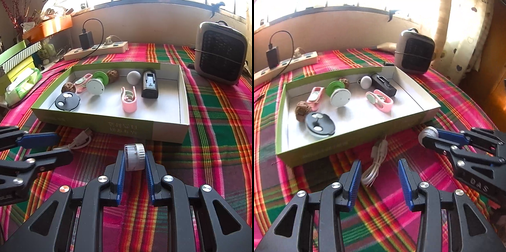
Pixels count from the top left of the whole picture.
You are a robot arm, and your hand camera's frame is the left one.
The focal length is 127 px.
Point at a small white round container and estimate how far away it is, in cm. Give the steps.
Location: (134, 157)
Edge pixels: (134, 143), (136, 170)
Span in the image = sqrt((136 - 134)^2 + (170 - 143)^2) = 27 px
True span: about 2.6 cm
Depth = focal length * true span / span in the image = 127 * 2.6 / 27 = 12.2 cm
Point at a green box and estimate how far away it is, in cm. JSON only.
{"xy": [167, 132], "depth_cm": 12.9}
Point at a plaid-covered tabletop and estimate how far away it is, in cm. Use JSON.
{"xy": [227, 149], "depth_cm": 12.8}
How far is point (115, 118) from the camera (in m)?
0.13
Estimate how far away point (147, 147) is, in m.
0.14
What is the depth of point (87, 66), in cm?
24.3
